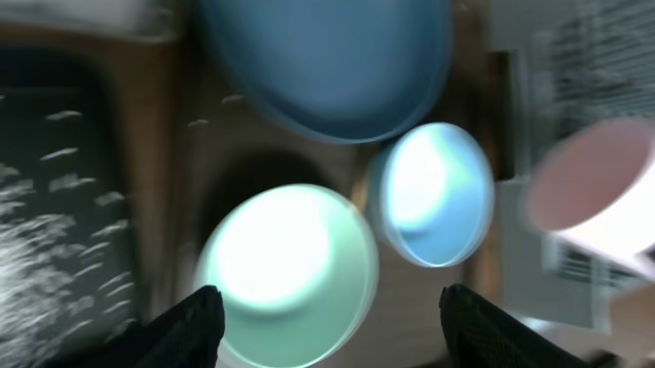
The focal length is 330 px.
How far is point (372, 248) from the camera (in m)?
0.30
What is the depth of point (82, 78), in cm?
20.0
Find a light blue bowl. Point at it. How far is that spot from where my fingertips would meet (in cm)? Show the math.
Where the fingertips would meet: pixel (326, 302), depth ≈ 9.5 cm
Light blue bowl: pixel (431, 198), depth ≈ 32.9 cm
Forward = object depth − fingertip depth = 32.9 − 9.5 = 23.4 cm
Right of the fingertips ≈ 10.1 cm
Down from the fingertips ≈ -2.0 cm
Straight-line distance = √(forward² + right² + down²) = √(23.4² + 10.1² + (-2.0)²) = 25.6 cm
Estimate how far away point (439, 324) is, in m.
0.34
